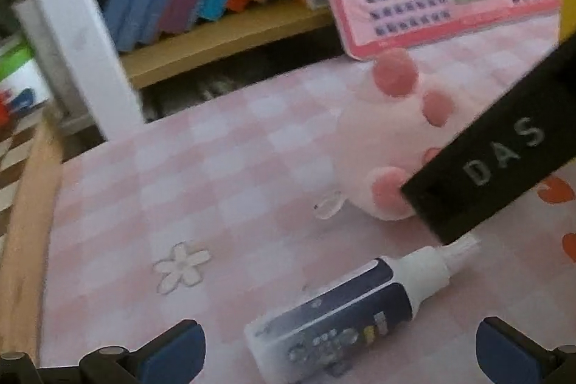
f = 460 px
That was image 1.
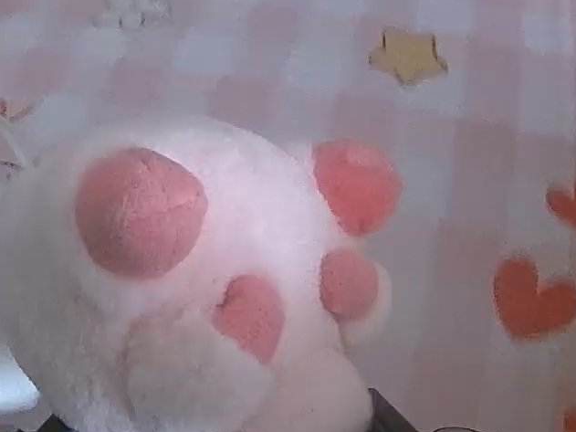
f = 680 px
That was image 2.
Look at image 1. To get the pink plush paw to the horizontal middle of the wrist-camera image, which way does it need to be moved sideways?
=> left
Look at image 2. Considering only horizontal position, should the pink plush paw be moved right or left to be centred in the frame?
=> right
